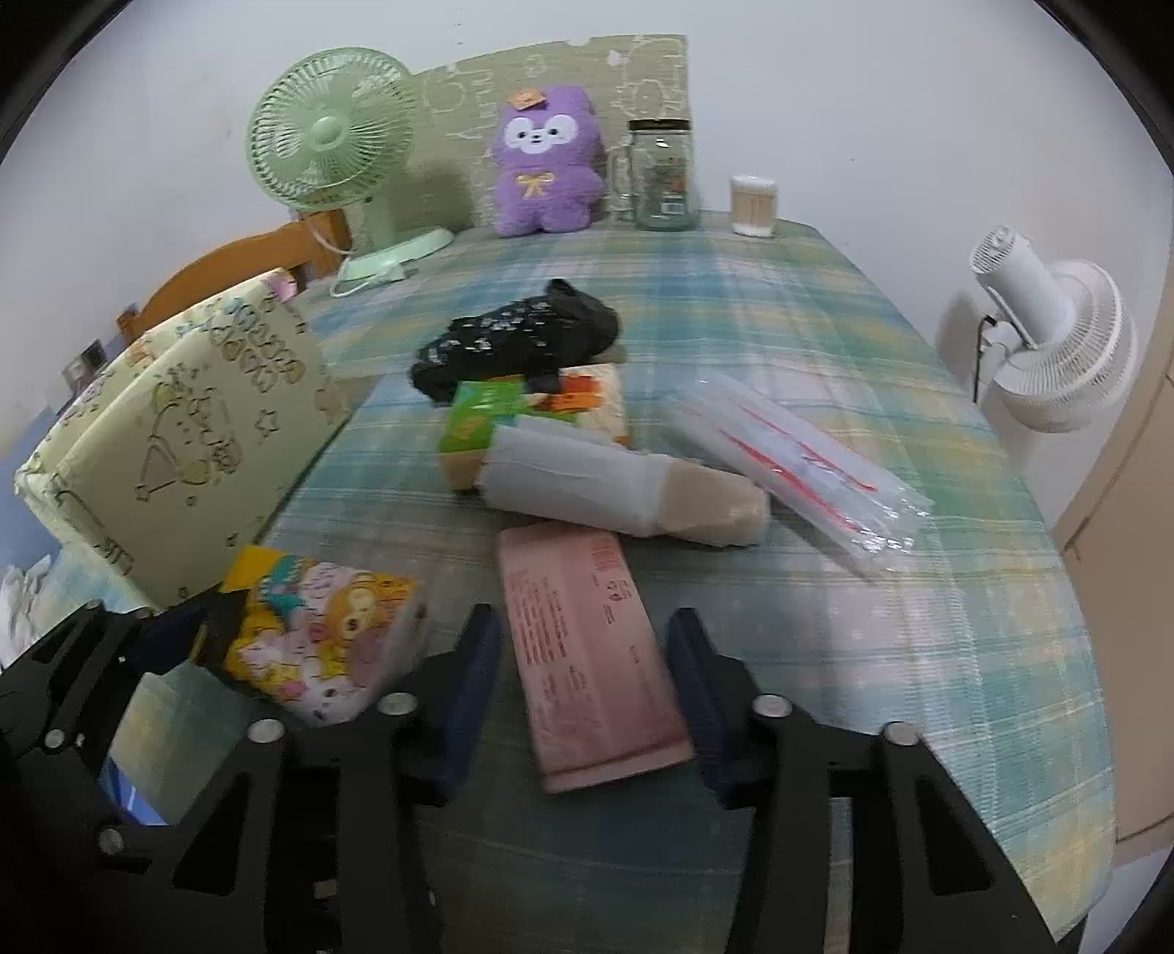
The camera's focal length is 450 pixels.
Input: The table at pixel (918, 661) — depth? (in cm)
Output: 10.7 cm
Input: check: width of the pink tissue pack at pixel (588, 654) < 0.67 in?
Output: no
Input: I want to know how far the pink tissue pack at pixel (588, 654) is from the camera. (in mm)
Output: 118 mm
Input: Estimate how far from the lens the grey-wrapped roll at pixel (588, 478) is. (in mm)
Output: 144 mm
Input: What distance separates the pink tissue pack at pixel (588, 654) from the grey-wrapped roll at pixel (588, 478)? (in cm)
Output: 5.5 cm
